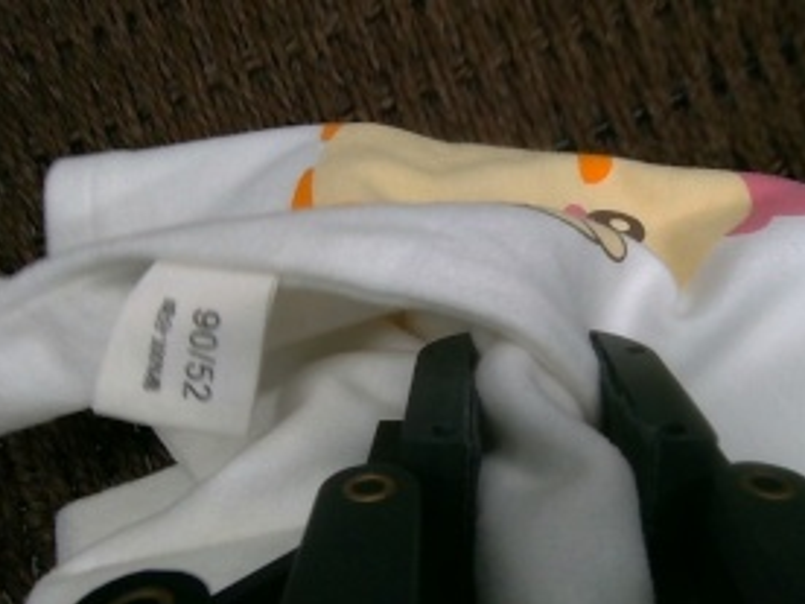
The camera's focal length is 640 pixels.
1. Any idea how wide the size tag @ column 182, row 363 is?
I'd estimate 2.5 cm.
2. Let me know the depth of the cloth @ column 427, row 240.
Somewhere near 11.3 cm.
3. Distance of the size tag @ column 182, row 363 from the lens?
About 11.2 cm from the camera.
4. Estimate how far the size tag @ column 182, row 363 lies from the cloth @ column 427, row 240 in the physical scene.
Somewhere around 4.9 cm.
